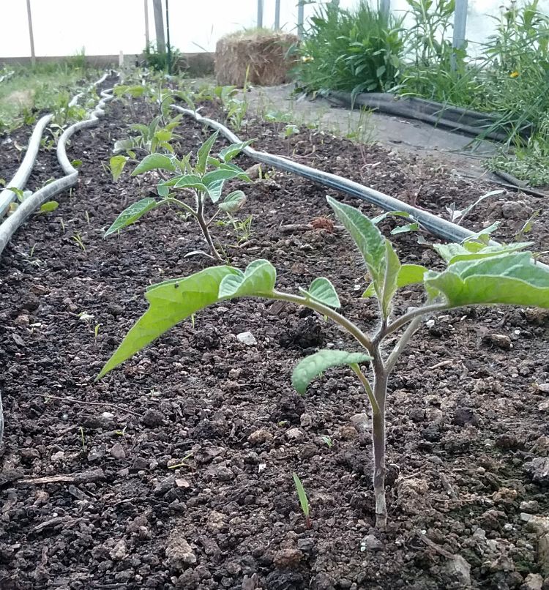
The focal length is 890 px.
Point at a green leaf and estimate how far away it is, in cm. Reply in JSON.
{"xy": [169, 310], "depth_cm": 48.8}
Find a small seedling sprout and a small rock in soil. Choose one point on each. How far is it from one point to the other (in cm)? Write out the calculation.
Small seedling sprout: pixel (189, 186), depth ≈ 85.9 cm
Small rock in soil: pixel (179, 552), depth ≈ 58.1 cm
Difference across the image ≈ 27.3 cm
Depth difference = 85.9 − 58.1 = 27.8 cm
Total distance = √(difference across the image² + depth difference²) = √(27.3² + 27.8²) = 39.0 cm
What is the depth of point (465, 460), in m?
0.627
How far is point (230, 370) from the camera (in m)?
0.759
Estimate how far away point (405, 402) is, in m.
0.694
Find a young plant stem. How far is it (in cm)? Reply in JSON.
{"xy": [379, 439], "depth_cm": 57.5}
